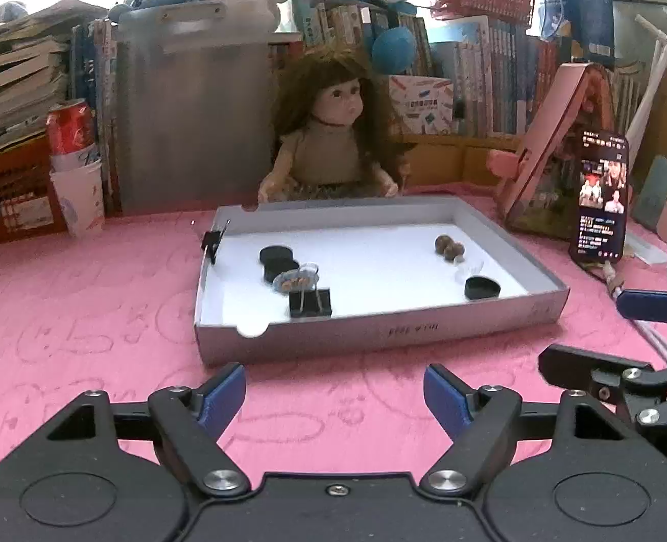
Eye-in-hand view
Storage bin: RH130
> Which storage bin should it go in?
RH130
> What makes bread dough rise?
Gas produced by yeast
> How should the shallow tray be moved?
Keep it level, holding both sides
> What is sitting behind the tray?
A doll with long brown hair
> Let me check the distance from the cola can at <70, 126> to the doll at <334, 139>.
around 34.4 cm
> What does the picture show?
A shallow tray holding small objects sits on a pink-covered table, with a doll, books and a lit phone around it and gripper parts in front.
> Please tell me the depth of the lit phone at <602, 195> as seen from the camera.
around 38.5 cm
